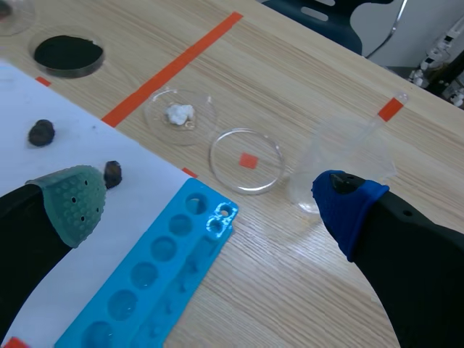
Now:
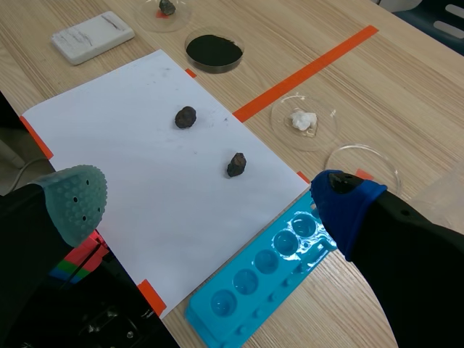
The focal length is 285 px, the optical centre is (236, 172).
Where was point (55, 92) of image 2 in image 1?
out of view
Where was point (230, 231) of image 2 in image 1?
[116, 249]
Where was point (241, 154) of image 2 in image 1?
[114, 162]
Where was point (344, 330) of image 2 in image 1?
[252, 316]
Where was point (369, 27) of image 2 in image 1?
[234, 13]
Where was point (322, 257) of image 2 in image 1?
[219, 249]
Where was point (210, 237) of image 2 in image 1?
[93, 261]
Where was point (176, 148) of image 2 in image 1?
[36, 171]
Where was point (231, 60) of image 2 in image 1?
[91, 61]
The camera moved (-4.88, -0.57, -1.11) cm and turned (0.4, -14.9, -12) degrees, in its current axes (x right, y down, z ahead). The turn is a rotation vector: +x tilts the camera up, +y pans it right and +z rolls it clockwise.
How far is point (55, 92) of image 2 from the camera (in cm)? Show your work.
Same point in image 1: out of view, so can't triangulate
Depth by eye ≈ 36.7 cm
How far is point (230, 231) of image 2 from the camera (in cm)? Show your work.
Same point in image 1: (116, 249)
Lens distortion: small
Without the rotation = (116, 249) rotated by (-0.4, 14.9, 12) degrees = (183, 228)
Parallax in x = 183 - 230 = -47 px
Pixels from centre = 183 - 236 = -53 px
Depth = (focal length × move right - pixels from centre × move ahead) / parallax = (285 × (-4.88) - (-53) × (-1.11)) / (-47) = (-1390.8 - 58.83) / (-47) = -1449.63 / (-47) = 30.8 cm
